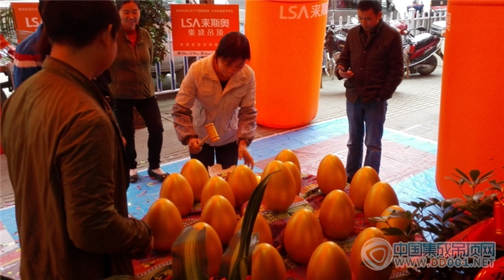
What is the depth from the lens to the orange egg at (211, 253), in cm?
118.8
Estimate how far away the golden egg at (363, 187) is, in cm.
152.5
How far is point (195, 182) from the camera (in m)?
1.631
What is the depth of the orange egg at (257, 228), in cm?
125.6
